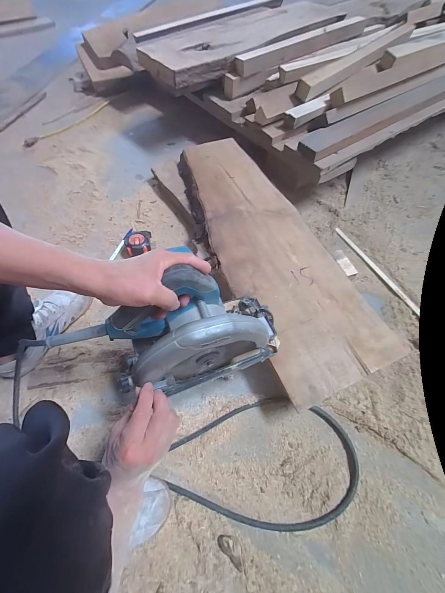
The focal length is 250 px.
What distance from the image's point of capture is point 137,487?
0.319 m

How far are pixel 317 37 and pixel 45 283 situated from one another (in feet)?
3.932

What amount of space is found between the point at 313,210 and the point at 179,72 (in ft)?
1.818

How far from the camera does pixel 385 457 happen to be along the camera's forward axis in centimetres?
44.0

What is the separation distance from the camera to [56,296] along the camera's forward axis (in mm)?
567

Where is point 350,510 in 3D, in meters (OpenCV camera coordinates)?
(0.203, 0.342, 0.402)

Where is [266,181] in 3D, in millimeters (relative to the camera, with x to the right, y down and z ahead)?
(118, -311, 682)

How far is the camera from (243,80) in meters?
0.790

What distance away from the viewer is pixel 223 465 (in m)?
0.443

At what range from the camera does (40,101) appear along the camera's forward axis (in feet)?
3.833

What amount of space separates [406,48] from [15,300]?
130.8 centimetres

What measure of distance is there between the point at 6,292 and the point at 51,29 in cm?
233.9

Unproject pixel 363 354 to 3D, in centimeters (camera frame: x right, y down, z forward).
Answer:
(25.3, 10.4, 45.3)

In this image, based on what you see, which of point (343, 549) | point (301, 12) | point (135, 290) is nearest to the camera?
point (135, 290)

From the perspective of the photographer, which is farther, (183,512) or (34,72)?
(34,72)

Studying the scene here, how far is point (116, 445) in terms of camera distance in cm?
29.9

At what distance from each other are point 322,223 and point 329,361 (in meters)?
0.436

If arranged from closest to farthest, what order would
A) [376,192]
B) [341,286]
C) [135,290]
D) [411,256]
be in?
[135,290] < [341,286] < [411,256] < [376,192]

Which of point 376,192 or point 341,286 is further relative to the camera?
point 376,192

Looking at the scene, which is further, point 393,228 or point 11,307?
point 393,228

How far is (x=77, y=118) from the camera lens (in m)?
1.078

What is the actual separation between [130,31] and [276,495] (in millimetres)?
1707

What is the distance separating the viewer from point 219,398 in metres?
0.501
